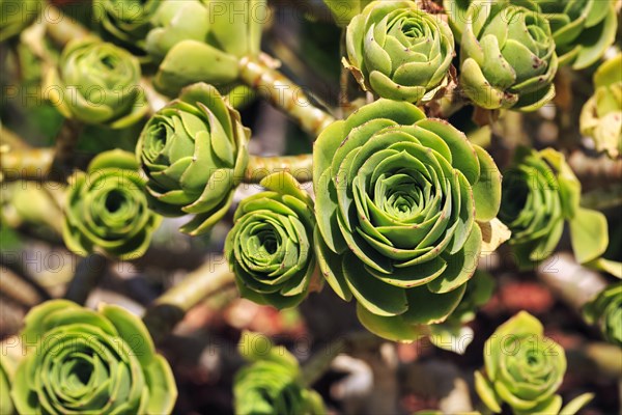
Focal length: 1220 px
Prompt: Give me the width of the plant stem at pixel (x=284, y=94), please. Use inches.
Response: 0.6 inches

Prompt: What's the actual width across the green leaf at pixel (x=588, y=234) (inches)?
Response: 0.8 inches

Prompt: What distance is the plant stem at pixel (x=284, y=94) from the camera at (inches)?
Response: 25.2 inches

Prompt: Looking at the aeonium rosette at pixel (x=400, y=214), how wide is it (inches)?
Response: 4.2 inches

